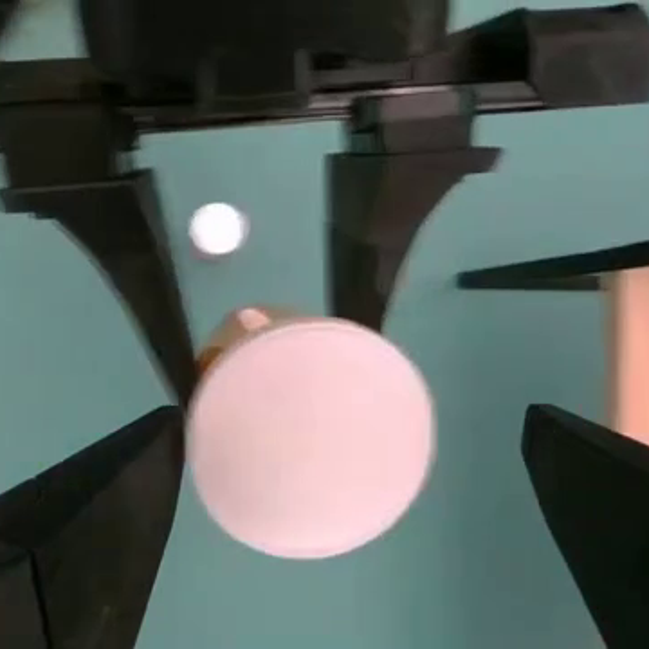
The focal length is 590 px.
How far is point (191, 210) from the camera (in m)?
0.356
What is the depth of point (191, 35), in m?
0.105
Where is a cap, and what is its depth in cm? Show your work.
Position in the image: (310, 438)
Edges: (295, 557), (324, 317)
Size in the image = sqrt((324 - 295)^2 + (557 - 317)^2) = 242 px
Real size: about 5.3 cm
Distance = focal length * real size / size in the image = 590 * 5.3 / 242 = 12.9 cm
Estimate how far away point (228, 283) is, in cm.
36.2
